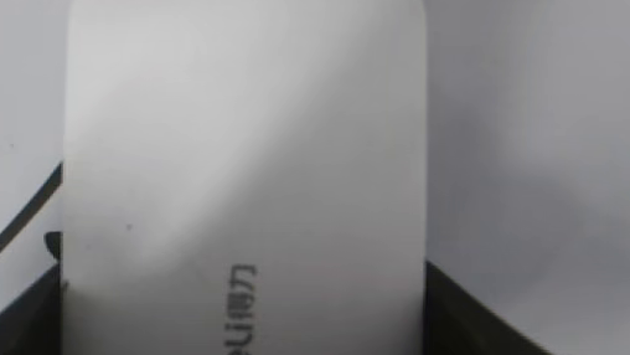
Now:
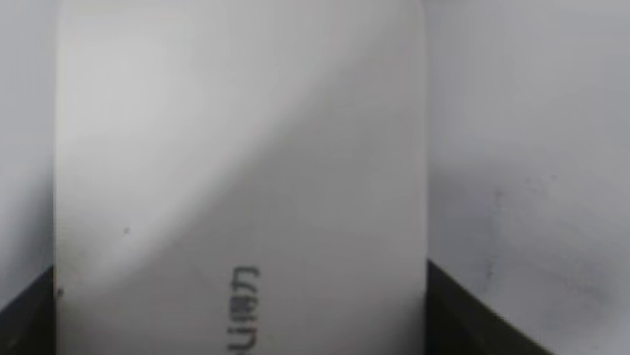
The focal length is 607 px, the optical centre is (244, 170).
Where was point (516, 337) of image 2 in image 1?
on the gripper
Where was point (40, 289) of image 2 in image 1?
on the gripper
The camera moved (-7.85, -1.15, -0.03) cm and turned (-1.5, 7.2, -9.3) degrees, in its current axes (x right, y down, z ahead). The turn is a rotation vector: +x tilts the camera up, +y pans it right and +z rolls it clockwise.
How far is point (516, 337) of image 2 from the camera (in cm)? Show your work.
Match in image 1: it moves with the camera, so can't triangulate
Depth ≈ 8.9 cm
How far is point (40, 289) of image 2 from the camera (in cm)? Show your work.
Match in image 1: it moves with the camera, so can't triangulate
Depth ≈ 10.3 cm
